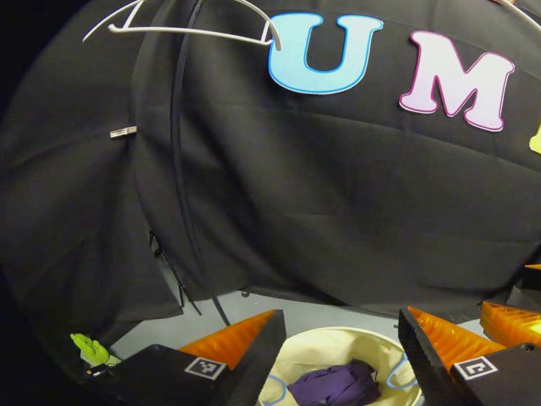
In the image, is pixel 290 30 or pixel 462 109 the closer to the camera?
pixel 462 109

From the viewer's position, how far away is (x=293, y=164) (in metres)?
0.660

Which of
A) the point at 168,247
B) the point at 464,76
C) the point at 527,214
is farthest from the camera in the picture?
the point at 168,247

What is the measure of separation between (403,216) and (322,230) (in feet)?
0.849

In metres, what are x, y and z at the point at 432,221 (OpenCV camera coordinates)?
(0.479, 0.068, 0.586)

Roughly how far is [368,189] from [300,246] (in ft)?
1.089

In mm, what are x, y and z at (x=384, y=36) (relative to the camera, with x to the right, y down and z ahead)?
(246, -492, 415)

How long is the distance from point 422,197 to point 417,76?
38.7 centimetres

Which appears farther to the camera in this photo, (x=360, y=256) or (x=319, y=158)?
(x=360, y=256)

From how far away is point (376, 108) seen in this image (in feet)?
1.662

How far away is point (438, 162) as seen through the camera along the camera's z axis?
0.504 metres

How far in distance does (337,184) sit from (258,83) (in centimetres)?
39.4

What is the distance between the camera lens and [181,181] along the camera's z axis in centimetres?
41.4

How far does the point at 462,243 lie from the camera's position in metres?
0.581

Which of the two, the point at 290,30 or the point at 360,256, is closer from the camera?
the point at 290,30

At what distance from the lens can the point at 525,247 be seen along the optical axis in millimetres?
484

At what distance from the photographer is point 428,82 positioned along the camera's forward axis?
0.424 meters

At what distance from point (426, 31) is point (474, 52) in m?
0.152

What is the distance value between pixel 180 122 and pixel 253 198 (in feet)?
1.199

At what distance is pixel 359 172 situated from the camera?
0.603 meters

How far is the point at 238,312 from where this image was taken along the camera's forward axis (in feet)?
3.913

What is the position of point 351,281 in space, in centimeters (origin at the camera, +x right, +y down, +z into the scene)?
(29.7, 34.7, 82.8)

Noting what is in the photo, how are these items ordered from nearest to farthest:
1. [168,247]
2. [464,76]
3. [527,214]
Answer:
1. [464,76]
2. [527,214]
3. [168,247]
